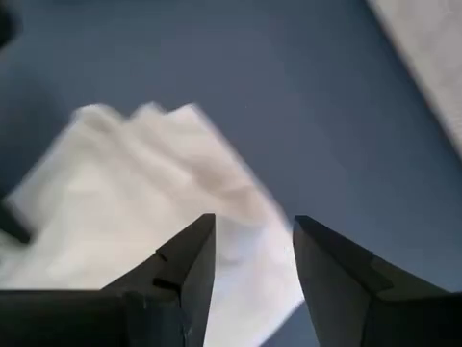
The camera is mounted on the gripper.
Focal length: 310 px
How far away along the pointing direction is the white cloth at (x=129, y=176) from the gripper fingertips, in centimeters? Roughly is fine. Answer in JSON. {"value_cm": 8}
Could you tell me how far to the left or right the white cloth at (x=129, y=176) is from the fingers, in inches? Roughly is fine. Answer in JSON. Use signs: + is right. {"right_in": -3}
